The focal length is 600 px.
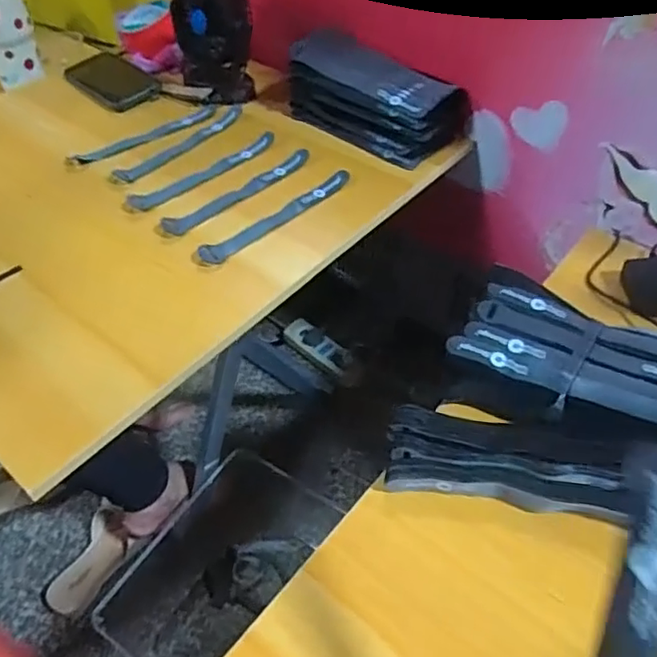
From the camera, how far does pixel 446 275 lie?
3.911ft

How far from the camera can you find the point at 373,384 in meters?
1.254

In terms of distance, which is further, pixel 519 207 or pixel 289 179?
pixel 519 207

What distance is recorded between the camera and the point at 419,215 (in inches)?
46.38

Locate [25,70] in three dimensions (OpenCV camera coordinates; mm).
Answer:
(-542, -462, 1074)

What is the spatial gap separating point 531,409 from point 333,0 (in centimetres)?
75.4

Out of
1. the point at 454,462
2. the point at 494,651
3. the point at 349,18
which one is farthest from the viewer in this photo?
the point at 349,18

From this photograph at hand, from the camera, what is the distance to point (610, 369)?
0.477 metres

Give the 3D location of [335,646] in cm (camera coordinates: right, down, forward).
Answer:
(0.4, 20.0, 37.7)

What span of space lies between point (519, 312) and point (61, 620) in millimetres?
804

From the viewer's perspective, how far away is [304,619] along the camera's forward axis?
390 millimetres

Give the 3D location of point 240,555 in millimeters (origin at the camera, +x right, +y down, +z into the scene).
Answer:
(-138, 357, 942)

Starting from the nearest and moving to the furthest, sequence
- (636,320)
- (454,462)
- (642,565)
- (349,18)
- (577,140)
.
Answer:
(642,565) → (454,462) → (636,320) → (577,140) → (349,18)

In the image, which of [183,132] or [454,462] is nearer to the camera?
[454,462]

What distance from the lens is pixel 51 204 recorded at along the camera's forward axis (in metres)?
0.699

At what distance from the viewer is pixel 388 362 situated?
124.7 cm

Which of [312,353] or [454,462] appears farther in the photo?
[312,353]

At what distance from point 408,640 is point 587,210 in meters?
0.547

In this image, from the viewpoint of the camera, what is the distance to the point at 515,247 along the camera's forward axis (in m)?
0.807

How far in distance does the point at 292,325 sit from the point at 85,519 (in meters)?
0.539

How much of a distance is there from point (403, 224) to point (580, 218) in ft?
1.591

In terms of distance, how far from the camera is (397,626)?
0.388 m

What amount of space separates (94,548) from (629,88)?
942mm
